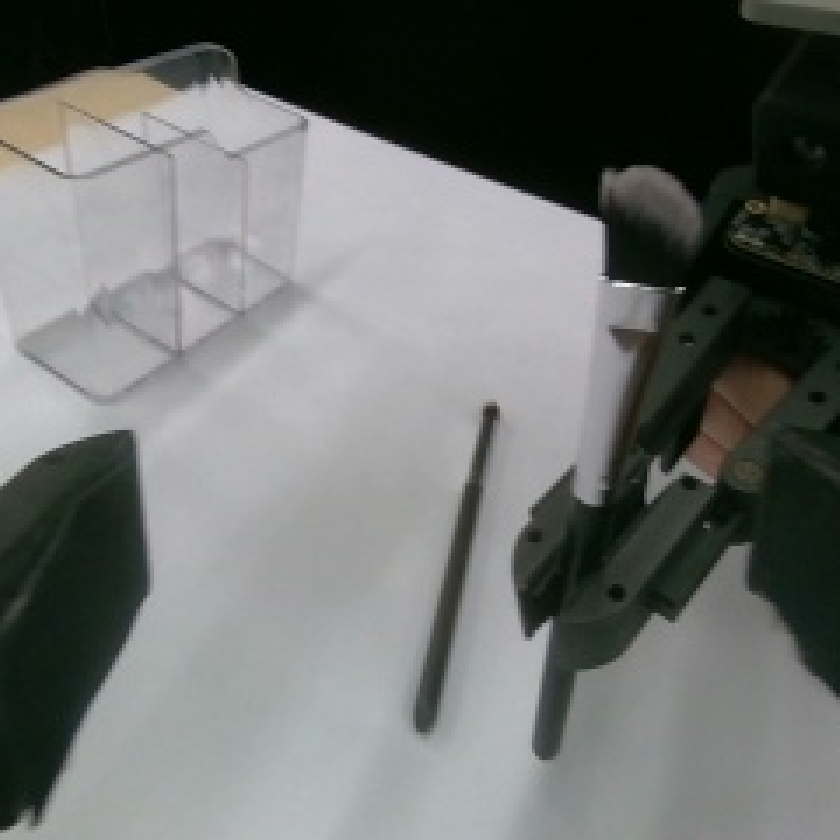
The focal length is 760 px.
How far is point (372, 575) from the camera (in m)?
0.27
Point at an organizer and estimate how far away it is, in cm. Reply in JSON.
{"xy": [141, 159], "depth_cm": 25.8}
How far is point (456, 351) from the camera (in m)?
0.37
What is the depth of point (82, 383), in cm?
30.9
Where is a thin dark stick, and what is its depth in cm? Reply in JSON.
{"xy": [442, 628], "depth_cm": 25.3}
